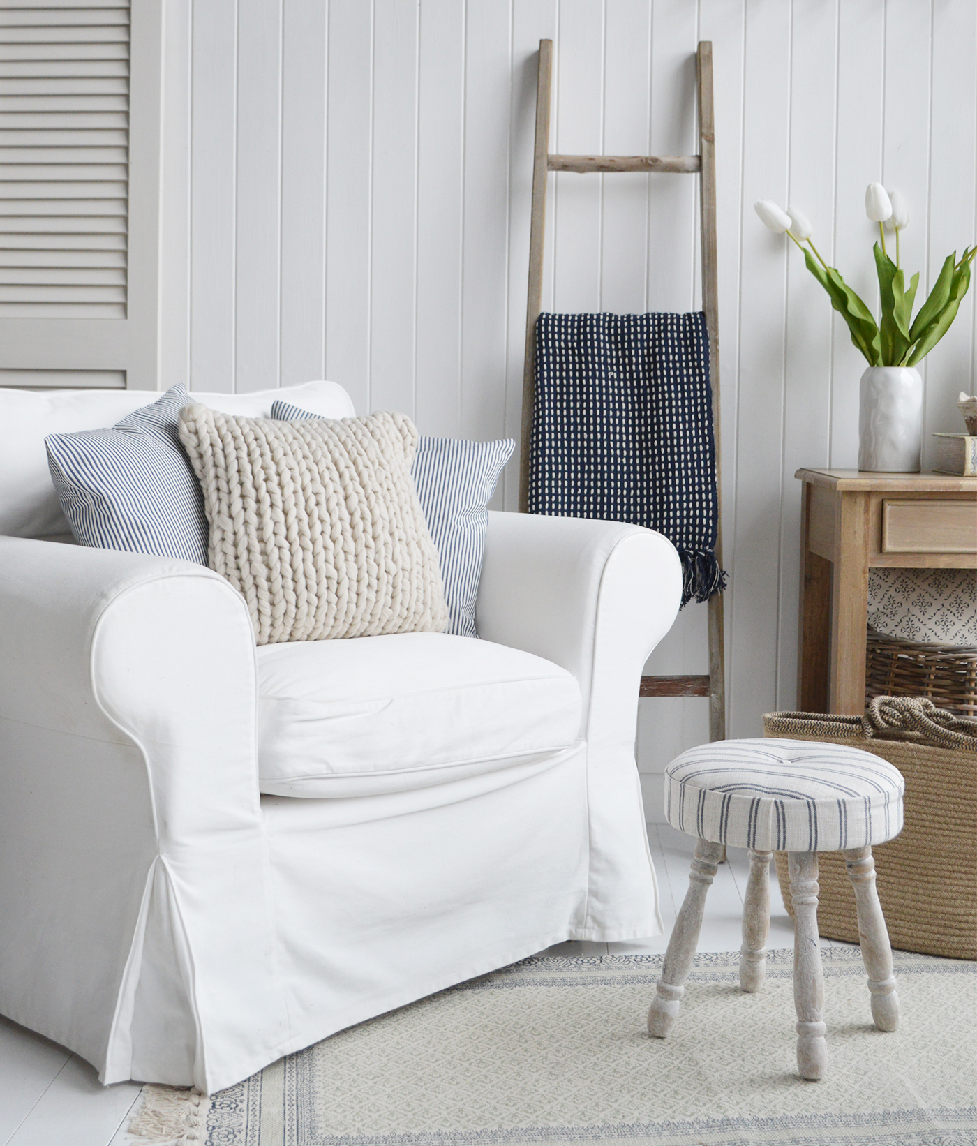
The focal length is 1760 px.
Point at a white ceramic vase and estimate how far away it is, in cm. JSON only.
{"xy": [890, 419], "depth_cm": 396.3}
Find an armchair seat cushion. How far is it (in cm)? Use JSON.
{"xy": [405, 713], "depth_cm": 297.4}
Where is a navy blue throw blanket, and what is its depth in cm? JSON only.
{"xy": [630, 431], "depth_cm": 409.5}
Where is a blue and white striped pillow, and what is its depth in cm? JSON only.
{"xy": [450, 509], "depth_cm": 351.4}
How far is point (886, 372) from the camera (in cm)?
396.8
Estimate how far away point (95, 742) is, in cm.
281.6
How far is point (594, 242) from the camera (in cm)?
419.2
